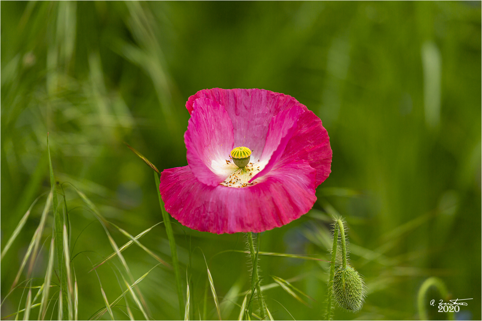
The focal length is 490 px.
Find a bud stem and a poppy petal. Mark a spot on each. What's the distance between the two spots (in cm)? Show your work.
Bud stem: pixel (342, 243), depth ~ 19.8 cm
Poppy petal: pixel (241, 201), depth ~ 19.0 cm
Gap in the image plane ~ 4.5 cm
Depth gap = 19.8 - 19.0 = 0.8 cm
Distance = sqrt(gap in the image plane**2 + depth gap**2) = sqrt(4.5**2 + 0.8**2) = 4.6 cm
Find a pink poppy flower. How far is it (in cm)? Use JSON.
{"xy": [266, 170], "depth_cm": 20.2}
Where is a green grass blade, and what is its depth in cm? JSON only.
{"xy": [57, 223], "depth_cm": 20.2}
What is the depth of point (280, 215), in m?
0.189
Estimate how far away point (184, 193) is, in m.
0.200
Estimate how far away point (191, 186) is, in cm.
20.0
